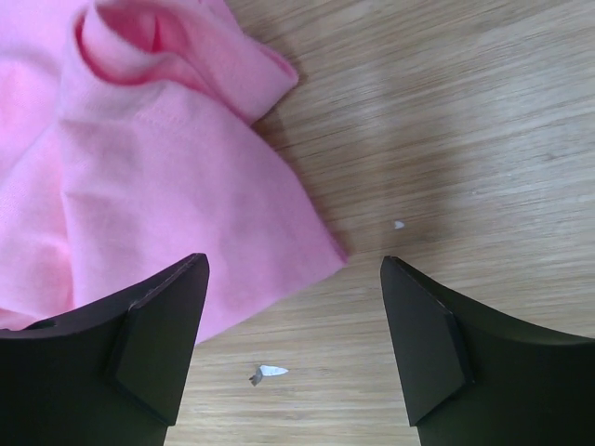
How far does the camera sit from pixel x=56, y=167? 0.162 m
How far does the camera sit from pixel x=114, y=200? 0.160 m
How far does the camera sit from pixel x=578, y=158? 0.121 m
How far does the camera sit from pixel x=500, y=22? 0.115 m
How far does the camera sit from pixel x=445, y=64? 0.123 m
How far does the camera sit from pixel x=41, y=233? 0.177 m
